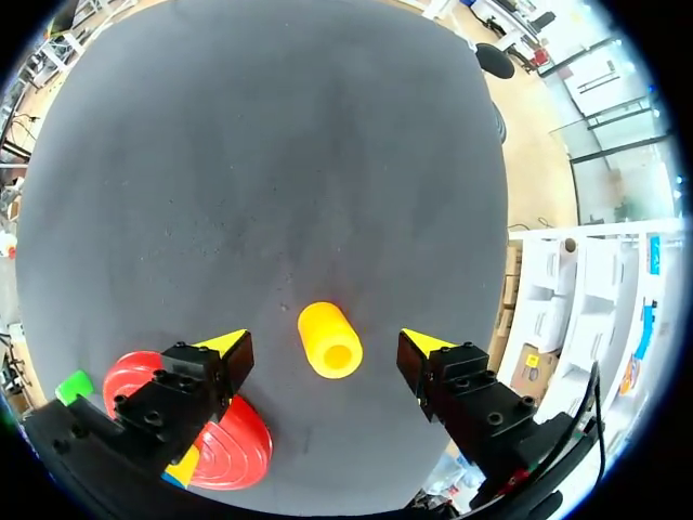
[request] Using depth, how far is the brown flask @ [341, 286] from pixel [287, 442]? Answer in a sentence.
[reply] I can't spot any brown flask.
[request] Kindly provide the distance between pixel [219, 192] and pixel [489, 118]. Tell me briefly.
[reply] Roughly 283 millimeters in a straight line.
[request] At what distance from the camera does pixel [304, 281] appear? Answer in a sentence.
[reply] The camera is 149 millimeters from pixel [304, 281].
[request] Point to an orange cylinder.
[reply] [329, 339]
